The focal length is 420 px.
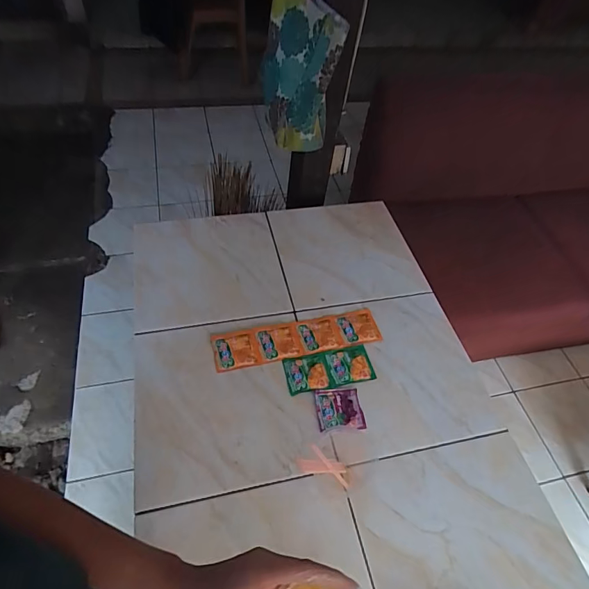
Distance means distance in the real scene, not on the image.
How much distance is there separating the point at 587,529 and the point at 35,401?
1.766 m

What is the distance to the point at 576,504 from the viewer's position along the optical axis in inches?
49.58

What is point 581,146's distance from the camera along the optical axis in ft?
5.040

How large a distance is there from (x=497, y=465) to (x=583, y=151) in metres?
1.408

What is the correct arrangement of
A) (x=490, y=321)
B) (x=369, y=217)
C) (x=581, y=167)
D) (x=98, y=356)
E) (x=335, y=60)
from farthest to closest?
(x=581, y=167) > (x=98, y=356) > (x=490, y=321) > (x=369, y=217) > (x=335, y=60)

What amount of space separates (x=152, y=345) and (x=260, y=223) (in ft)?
1.168

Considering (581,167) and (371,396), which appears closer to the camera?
(371,396)

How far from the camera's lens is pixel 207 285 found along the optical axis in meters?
0.822

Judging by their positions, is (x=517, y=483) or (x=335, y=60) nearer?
(x=517, y=483)

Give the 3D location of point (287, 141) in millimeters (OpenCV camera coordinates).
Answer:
(-14, -302, 823)

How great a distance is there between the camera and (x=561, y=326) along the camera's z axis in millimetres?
1352

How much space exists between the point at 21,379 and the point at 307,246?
46.27 inches

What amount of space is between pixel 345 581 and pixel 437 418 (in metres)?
0.435

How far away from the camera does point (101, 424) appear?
1281 millimetres

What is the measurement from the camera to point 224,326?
0.769m

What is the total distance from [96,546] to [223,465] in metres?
0.296

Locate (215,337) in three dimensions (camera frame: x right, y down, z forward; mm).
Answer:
(-141, 77, 747)

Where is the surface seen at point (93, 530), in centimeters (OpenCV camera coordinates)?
(-16.6, 19.5, 34.5)

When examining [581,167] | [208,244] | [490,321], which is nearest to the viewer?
[208,244]

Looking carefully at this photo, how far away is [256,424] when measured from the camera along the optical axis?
66.0cm

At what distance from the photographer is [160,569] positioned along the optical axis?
1.085ft

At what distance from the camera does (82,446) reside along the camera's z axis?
1.246 metres

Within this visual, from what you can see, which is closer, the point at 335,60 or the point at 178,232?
the point at 335,60
